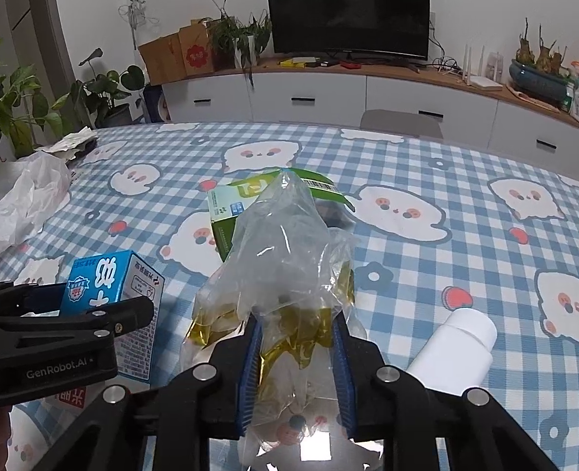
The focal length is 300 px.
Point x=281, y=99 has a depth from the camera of 52 inches.
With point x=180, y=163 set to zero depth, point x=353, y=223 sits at -5 inches.
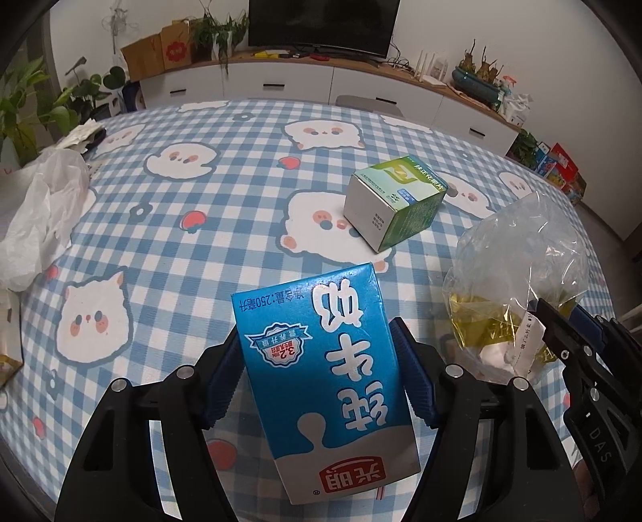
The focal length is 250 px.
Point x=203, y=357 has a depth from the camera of 3 inches.
